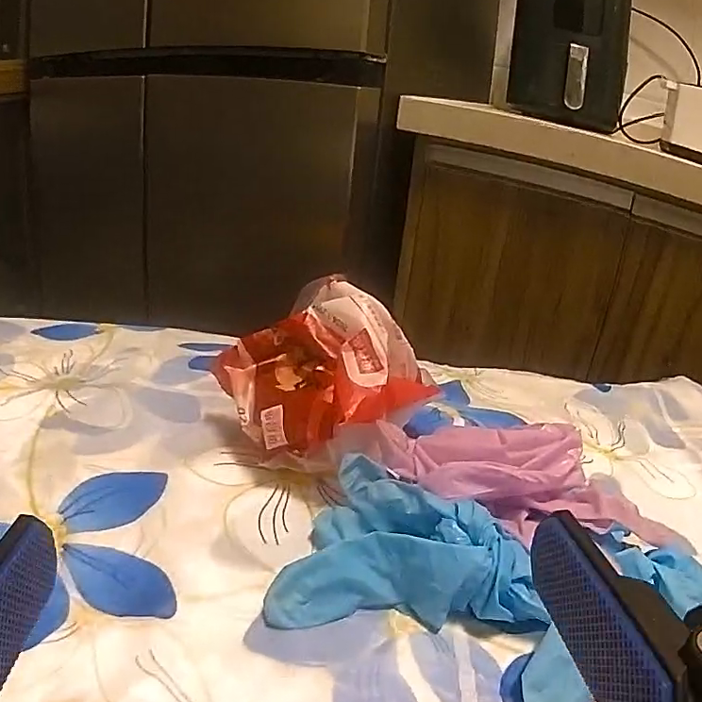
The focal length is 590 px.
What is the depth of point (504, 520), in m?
0.200
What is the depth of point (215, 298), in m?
0.898
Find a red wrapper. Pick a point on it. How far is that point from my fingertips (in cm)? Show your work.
Where the fingertips would meet: pixel (291, 515), depth ≈ 13.1 cm
Red wrapper: pixel (341, 361), depth ≈ 23.5 cm
Ahead = object depth − fingertip depth = 23.5 − 13.1 = 10.4 cm
Right of the fingertips ≈ 2.0 cm
Down from the fingertips ≈ -3.6 cm
Distance = √(ahead² + right² + down²) = √(10.4² + 2.0² + (-3.6)²) = 11.2 cm
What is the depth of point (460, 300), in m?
0.832
